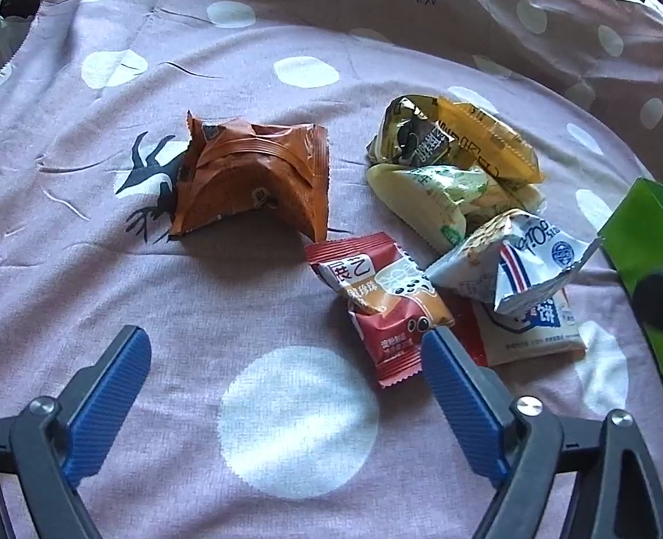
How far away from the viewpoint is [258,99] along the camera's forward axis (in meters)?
0.28

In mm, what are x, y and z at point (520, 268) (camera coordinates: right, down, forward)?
(87, 1, 152)

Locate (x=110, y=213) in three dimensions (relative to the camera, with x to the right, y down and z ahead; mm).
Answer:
(-120, -29, 171)

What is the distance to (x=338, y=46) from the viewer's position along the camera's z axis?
392 millimetres

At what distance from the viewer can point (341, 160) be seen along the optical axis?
258mm

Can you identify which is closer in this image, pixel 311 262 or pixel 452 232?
pixel 311 262

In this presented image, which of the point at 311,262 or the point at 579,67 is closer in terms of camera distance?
the point at 311,262

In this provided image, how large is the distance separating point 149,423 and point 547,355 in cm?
21.3

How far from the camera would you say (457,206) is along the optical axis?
202 mm

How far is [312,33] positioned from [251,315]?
40.2 centimetres

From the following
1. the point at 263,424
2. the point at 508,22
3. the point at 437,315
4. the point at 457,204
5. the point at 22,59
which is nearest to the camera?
the point at 263,424

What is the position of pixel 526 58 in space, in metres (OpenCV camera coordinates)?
(0.340, -0.336, 0.474)

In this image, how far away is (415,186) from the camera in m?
0.22

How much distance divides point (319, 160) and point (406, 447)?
0.542ft

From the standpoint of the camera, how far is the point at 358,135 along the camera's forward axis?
28.2cm

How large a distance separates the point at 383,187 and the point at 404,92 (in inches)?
7.02

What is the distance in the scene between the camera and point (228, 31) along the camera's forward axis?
1.167 feet

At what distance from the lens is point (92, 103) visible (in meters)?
0.23

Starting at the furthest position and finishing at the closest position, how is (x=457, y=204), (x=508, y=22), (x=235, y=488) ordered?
(x=508, y=22) → (x=457, y=204) → (x=235, y=488)

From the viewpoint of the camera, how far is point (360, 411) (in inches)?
6.03

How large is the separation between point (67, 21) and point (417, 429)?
0.53 metres

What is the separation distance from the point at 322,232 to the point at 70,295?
0.456ft
